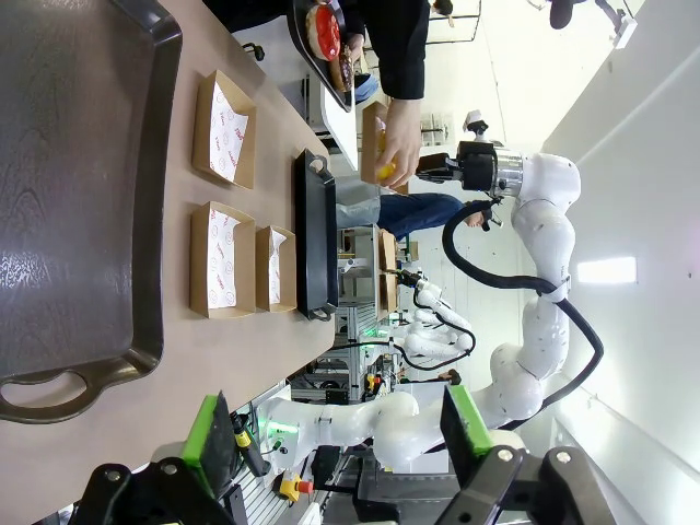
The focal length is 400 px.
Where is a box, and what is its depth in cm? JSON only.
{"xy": [244, 232], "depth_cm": 59.1}
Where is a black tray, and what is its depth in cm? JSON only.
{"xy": [89, 70], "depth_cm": 29.2}
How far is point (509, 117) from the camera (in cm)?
437.0
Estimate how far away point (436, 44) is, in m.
4.552
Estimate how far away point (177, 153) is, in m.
0.449
